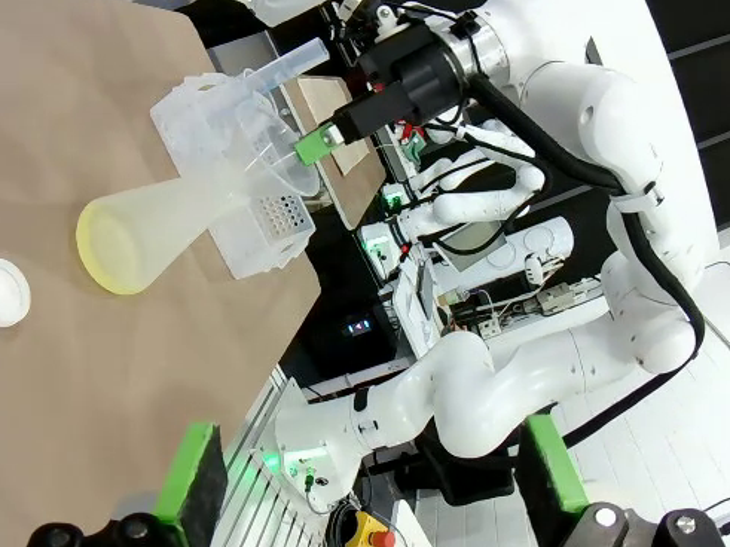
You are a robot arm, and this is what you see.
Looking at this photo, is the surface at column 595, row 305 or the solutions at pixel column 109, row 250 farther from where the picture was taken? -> surface at column 595, row 305
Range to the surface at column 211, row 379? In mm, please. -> 596
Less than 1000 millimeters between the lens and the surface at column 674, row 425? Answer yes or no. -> no
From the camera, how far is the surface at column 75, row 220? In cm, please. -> 47.3
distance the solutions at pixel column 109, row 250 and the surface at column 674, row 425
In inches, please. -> 137.2
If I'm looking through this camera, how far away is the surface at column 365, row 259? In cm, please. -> 198.0
